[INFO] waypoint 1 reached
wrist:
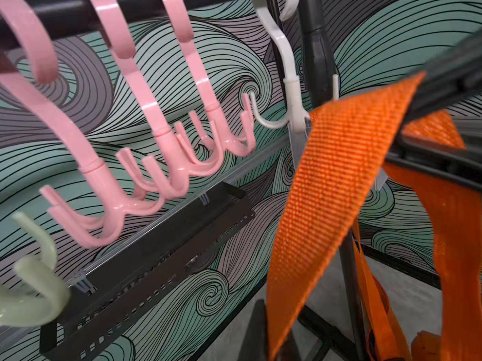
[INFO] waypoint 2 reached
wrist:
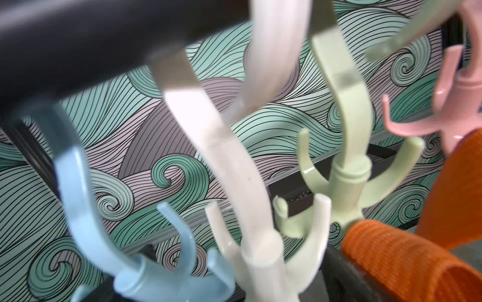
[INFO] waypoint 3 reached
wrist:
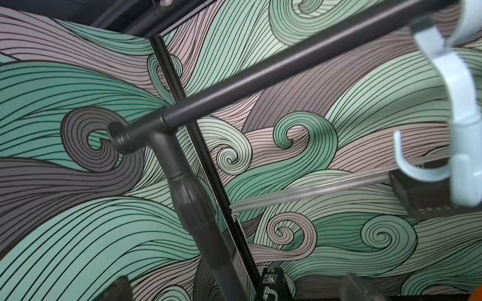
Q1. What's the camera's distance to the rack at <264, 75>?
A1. 0.153 m

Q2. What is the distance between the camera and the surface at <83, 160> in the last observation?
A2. 0.372 m

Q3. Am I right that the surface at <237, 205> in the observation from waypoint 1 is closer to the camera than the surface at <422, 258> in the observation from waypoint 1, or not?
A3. Yes

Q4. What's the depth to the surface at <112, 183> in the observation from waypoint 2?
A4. 0.530 m

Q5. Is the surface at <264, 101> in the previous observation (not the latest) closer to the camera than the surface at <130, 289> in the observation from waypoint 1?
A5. Yes

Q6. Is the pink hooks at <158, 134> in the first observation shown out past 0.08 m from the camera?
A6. Yes

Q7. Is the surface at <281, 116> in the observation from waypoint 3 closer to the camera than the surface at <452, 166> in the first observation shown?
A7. No

